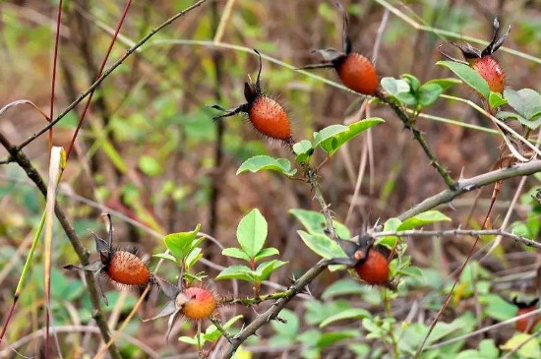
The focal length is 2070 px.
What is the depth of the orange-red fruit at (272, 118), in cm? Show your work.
Opposite edges: (268, 96), (268, 137)
Real span ≈ 2.2 cm
Span in the image = 137 - 96 = 41 px
Depth = focal length × real span / span in the image = 2070 × 2.2 / 41 = 111.1 cm
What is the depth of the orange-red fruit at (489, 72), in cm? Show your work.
Opposite edges: (473, 59), (502, 93)
Real span ≈ 2.5 cm
Span in the image = √((502 - 473)² + (93 - 59)²) = 45 px
Depth = focal length × real span / span in the image = 2070 × 2.5 / 45 = 115.0 cm
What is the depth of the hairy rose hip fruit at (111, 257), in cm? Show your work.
Opposite edges: (89, 232), (150, 282)
Real span ≈ 4.3 cm
Span in the image = √((150 - 89)² + (282 - 232)²) = 79 px
Depth = focal length × real span / span in the image = 2070 × 4.3 / 79 = 112.7 cm
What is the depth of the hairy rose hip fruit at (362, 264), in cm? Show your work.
Opposite edges: (331, 258), (395, 290)
Real span ≈ 3.7 cm
Span in the image = √((395 - 331)² + (290 - 258)²) = 72 px
Depth = focal length × real span / span in the image = 2070 × 3.7 / 72 = 106.4 cm
